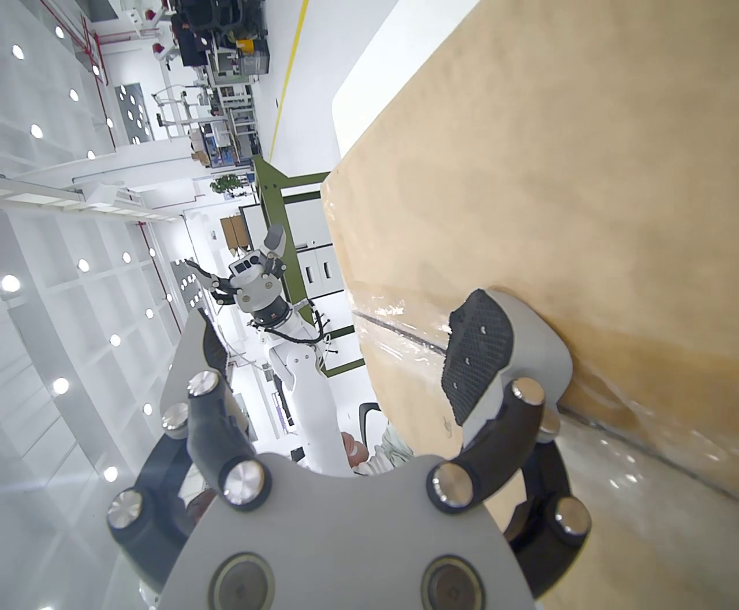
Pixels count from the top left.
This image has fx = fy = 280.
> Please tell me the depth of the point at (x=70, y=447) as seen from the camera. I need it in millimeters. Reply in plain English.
From where the picture was taken, the point at (x=70, y=447) is about 3363 mm away.
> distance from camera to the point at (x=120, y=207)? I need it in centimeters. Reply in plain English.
The point at (x=120, y=207) sits 476.3 cm from the camera.
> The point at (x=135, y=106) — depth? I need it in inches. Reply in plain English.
The point at (x=135, y=106) is at a depth of 189.8 in.
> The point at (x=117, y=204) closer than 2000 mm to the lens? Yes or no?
No.
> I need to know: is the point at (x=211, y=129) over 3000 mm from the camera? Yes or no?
Yes.
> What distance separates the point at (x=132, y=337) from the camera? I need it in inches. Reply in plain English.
The distance from the camera to the point at (x=132, y=337) is 191.5 in.
